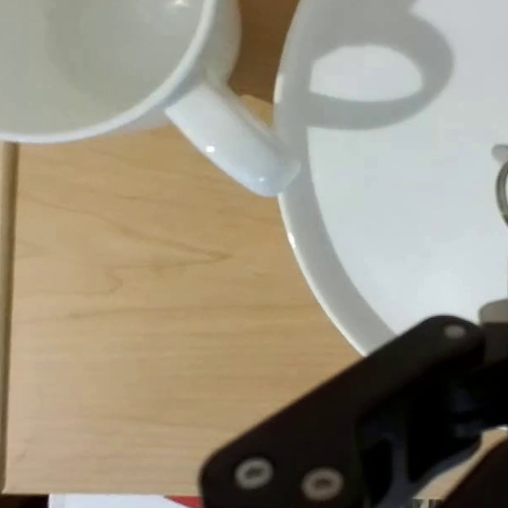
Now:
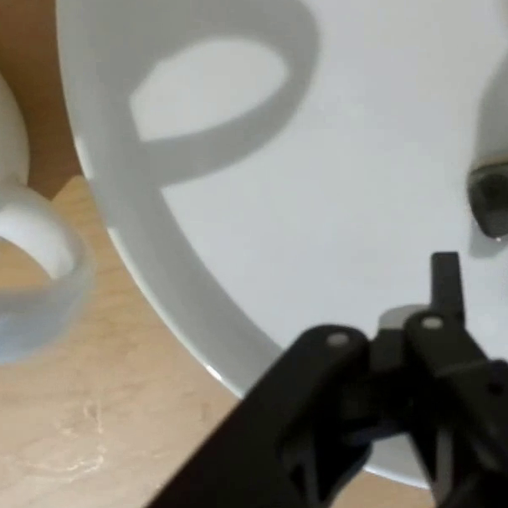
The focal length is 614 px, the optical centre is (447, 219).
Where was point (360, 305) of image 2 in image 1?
[405, 255]
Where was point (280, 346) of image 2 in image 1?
[342, 263]
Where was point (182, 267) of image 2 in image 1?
[303, 184]
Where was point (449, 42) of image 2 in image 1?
out of view
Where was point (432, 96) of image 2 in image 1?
[504, 138]
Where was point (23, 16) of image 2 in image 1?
out of view
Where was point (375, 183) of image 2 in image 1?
[446, 179]
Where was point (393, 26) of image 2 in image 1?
[498, 85]
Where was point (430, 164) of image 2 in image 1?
[486, 180]
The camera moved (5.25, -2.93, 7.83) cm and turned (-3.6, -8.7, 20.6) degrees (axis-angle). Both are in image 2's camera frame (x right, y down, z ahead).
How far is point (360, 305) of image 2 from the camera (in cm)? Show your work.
Same point in image 1: (405, 255)
Lens distortion: small
Corrected for the turn = (405, 255) rotated by (3.6, 8.7, -20.6) degrees = (505, 213)
Disparity in x = 505 - 360 = 145 px
Pixels from centre = 505 - 447 = 58 px
Depth = (focal length × move right - pixels from centre × move ahead) / disparity = (614 × 5.25 - 58 × 7.83) / 145 = (3223.5 - 454.14) / 145 = 2769.36 / 145 = 19.1 cm
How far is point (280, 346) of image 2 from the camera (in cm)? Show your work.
Same point in image 1: (342, 263)
Lens distortion: small
Corrected for the turn = (342, 263) rotated by (3.6, 8.7, -20.6) degrees = (449, 242)
Disparity in x = 449 - 280 = 169 px
Pixels from centre = 449 - 447 = 2 px
Depth = (focal length × move right - pixels from centre × move ahead) / disparity = (614 × 5.25 - 2 × 7.83) / 169 = (3223.5 - 15.66) / 169 = 3207.84 / 169 = 19.0 cm
